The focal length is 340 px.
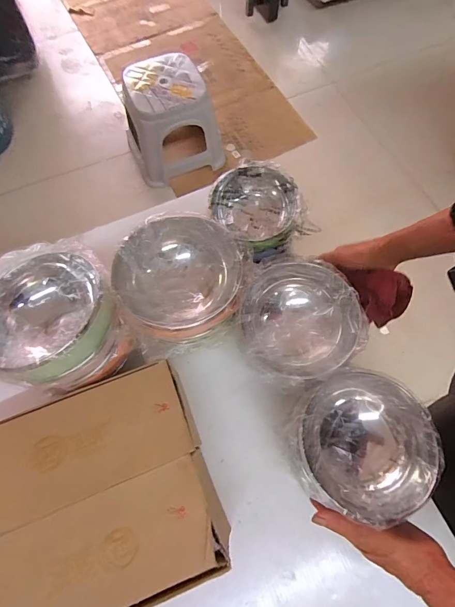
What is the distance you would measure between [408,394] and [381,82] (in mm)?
1579

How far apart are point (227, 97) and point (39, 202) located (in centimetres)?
91.1

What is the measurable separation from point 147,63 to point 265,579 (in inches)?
56.37

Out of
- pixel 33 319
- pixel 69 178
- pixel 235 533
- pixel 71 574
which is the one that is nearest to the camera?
pixel 71 574

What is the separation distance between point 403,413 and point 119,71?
178.1cm

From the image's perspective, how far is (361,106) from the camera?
1.432 m

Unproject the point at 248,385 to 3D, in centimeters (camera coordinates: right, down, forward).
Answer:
(3.4, 13.5, 56.4)

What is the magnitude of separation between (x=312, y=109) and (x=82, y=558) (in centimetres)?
163.7

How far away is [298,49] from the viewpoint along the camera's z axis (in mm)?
1838

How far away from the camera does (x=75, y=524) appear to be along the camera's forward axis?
0.383 m

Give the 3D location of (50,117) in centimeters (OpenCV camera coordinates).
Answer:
(-81.4, -85.7, 158.3)

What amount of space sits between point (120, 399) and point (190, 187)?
3.605 ft

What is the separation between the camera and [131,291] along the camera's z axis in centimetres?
43.3

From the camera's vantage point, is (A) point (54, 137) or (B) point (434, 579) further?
(A) point (54, 137)

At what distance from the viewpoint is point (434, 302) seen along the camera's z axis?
98.0cm

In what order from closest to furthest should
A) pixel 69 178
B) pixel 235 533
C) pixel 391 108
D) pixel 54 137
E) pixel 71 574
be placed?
pixel 71 574 < pixel 235 533 < pixel 69 178 < pixel 391 108 < pixel 54 137

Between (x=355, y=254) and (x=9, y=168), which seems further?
(x=9, y=168)

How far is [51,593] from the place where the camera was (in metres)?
0.366

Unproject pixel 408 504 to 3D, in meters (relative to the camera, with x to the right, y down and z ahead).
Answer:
(0.192, 0.214, 0.366)

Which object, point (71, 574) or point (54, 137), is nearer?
point (71, 574)

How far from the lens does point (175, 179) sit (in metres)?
1.317

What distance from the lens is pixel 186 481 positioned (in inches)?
16.10

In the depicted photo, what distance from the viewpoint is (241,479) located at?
51.7 centimetres
